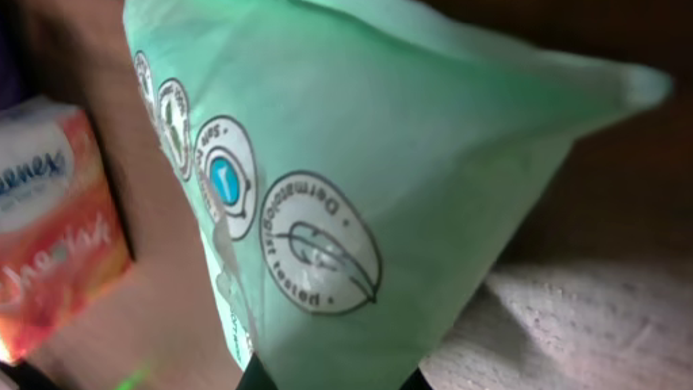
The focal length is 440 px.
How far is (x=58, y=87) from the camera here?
13.4 cm

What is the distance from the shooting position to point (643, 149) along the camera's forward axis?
0.063 meters

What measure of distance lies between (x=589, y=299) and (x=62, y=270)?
0.492 feet

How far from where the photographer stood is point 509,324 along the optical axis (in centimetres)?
9.1

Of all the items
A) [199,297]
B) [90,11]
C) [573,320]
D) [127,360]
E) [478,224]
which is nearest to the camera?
[478,224]

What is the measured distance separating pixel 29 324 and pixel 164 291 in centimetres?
4.6

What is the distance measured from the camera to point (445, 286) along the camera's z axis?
0.211 ft

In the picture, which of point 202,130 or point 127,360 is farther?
point 127,360

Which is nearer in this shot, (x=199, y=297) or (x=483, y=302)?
(x=483, y=302)

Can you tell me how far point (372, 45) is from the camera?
62 mm

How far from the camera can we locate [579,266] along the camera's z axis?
7.7 centimetres

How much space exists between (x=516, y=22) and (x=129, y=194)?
0.131 m

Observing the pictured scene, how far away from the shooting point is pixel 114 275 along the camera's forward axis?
0.536 ft

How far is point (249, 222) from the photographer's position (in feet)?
0.222

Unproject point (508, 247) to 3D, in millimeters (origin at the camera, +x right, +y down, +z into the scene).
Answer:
(29, 9, 82)

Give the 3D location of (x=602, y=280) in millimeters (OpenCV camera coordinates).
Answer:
(43, 14, 76)

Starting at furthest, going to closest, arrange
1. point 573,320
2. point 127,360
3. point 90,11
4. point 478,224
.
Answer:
1. point 127,360
2. point 90,11
3. point 573,320
4. point 478,224

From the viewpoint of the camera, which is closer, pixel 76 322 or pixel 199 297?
pixel 199 297

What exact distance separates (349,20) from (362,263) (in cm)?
3.5

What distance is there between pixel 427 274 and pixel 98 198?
12.6 cm

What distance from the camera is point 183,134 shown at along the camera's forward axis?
0.242ft

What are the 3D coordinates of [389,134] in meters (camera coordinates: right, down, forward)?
(0.006, -0.008, 0.060)
